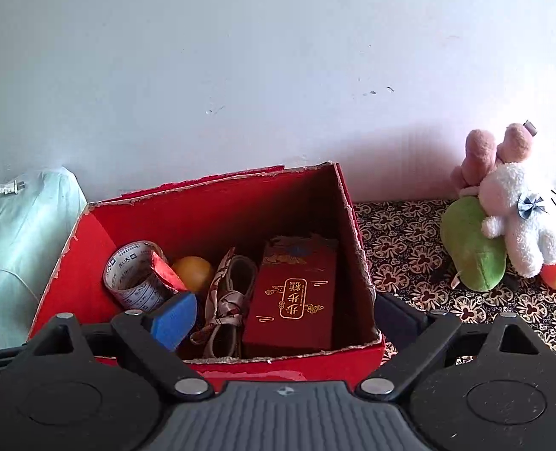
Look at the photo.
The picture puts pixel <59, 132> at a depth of 17 inches.
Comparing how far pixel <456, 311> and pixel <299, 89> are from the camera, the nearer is pixel <456, 311>.
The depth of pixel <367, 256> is 15 inches.
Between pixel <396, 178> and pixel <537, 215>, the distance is 9 inches.
